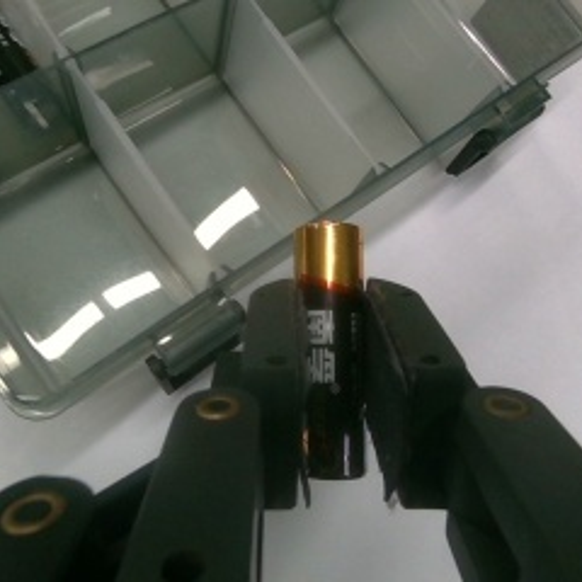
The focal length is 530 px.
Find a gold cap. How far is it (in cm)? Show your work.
Pixel: (326, 241)
Endpoints: (294, 254), (362, 254)
Size in pixels = 362 − 294 = 68 px
True size ≈ 1.2 cm
Depth = focal length × true size ÷ size in pixels = 530 × 1.2 ÷ 68 = 9.4 cm
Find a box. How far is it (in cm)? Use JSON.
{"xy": [105, 185], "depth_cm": 15.7}
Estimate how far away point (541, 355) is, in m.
0.18
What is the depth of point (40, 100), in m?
0.13
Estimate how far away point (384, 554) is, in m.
0.15
